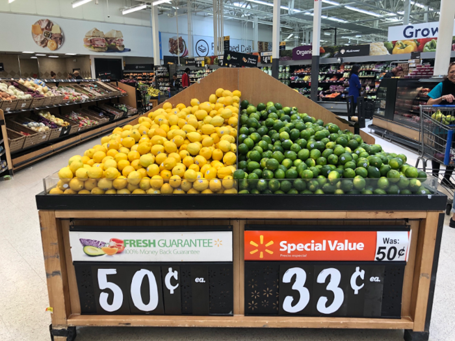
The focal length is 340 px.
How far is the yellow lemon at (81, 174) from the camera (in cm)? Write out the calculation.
Edge pixels: (82, 167), (82, 180)
Physical span ≈ 7.4 cm
Apparent span = 180 − 167 = 13 px
Distance = focal length × physical span ÷ apparent span = 340 × 7.4 ÷ 13 = 193.5 cm
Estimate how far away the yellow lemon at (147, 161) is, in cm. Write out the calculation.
Edge pixels: (139, 160), (154, 160)
Physical span ≈ 9.0 cm
Apparent span = 154 − 139 = 15 px
Distance = focal length × physical span ÷ apparent span = 340 × 9.0 ÷ 15 = 204.0 cm
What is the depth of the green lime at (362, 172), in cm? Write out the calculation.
Edge pixels: (355, 172), (367, 172)
Physical span ≈ 7.0 cm
Apparent span = 367 − 355 = 12 px
Distance = focal length × physical span ÷ apparent span = 340 × 7.0 ÷ 12 = 198.3 cm
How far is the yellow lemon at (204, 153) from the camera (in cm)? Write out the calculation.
Edge pixels: (198, 153), (212, 153)
Physical span ≈ 8.1 cm
Apparent span = 212 − 198 = 14 px
Distance = focal length × physical span ÷ apparent span = 340 × 8.1 ÷ 14 = 196.7 cm
